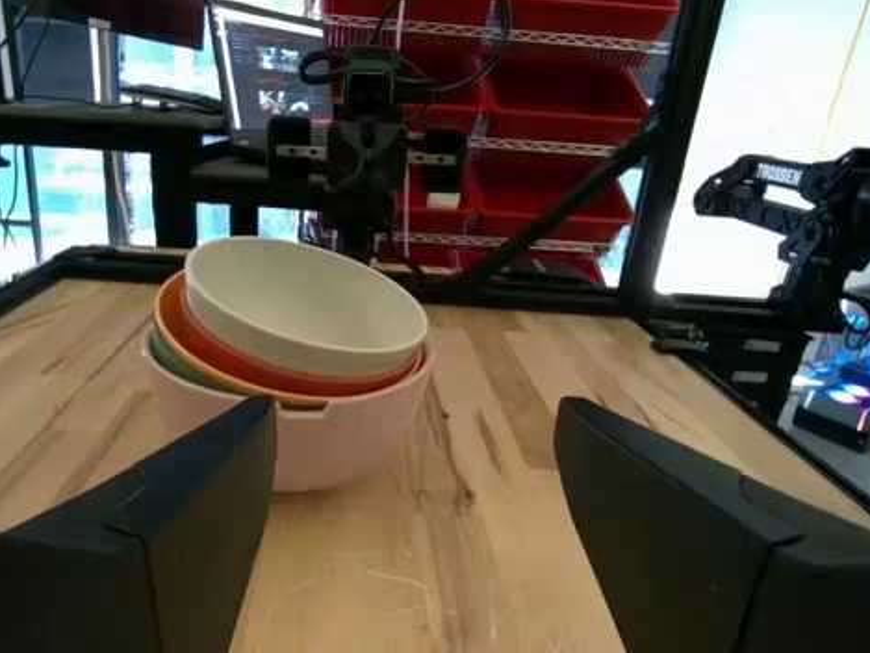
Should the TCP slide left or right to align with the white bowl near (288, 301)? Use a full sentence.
The lateral correction needed for the white bowl near (288, 301) is to the left.
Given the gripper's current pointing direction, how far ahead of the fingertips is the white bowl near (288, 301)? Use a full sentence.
Ignoring sideways offset, the white bowl near (288, 301) is ahead of the fingertips along the approach axis by 296 mm.
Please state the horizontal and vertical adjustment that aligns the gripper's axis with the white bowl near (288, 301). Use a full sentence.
To line the gripper up with the white bowl near (288, 301) in its own frame, it should move 59 mm left and 70 mm down.
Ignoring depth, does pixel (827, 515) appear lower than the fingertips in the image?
Yes.
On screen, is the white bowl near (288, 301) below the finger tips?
No.
